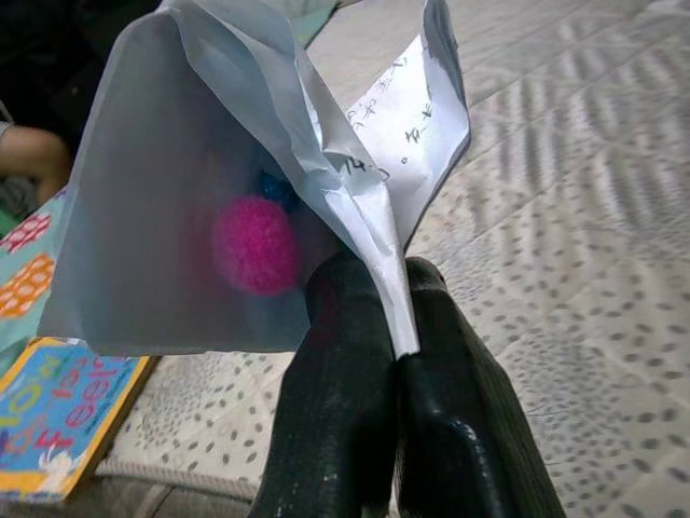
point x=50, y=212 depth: 86.2 cm
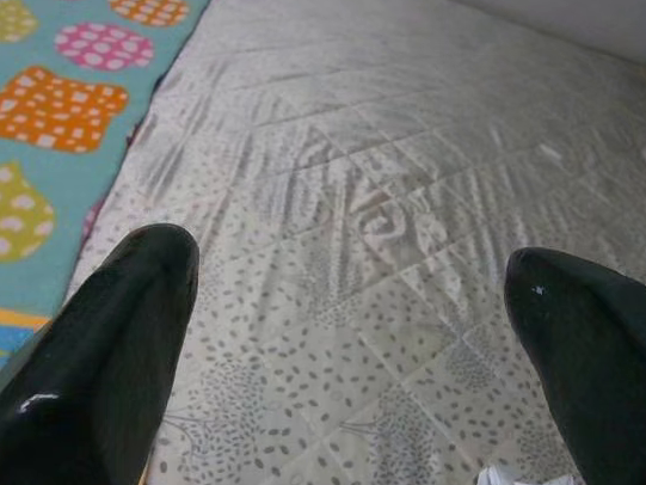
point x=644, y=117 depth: 110.6 cm
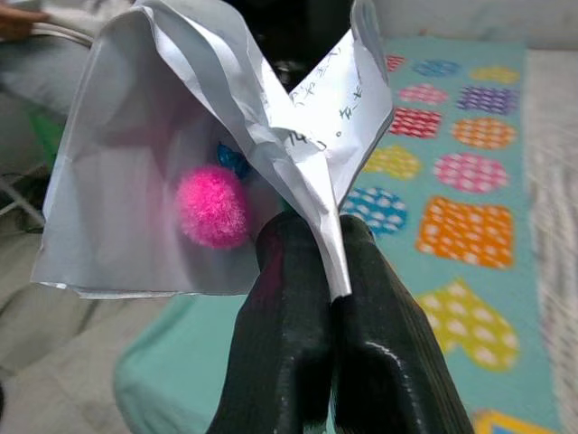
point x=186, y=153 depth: 10.2 cm
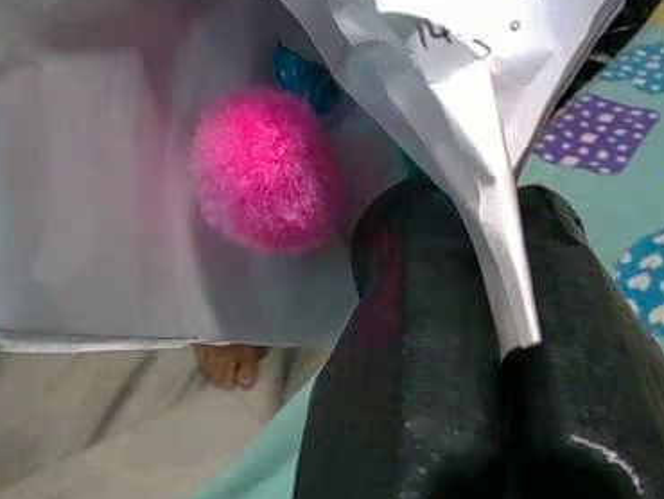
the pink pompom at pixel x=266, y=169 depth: 10.0 cm
